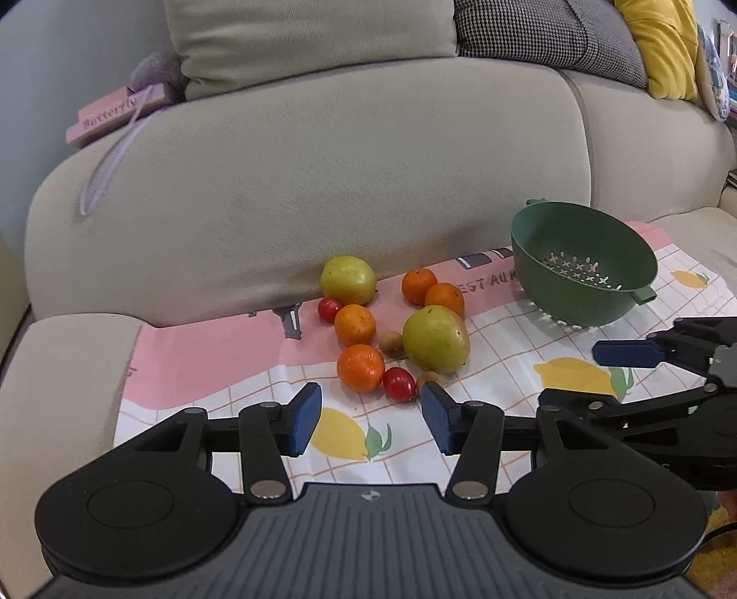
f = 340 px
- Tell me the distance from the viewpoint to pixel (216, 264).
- It's roughly 41.7 centimeters from the lens.
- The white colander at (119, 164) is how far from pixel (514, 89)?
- The camera can't see the white colander from here.
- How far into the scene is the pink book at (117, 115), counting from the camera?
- Approximately 35.7 centimeters.
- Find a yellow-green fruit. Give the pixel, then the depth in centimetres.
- (348, 280), 41.5 centimeters
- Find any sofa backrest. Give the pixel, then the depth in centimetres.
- (300, 184), 40.5 centimeters
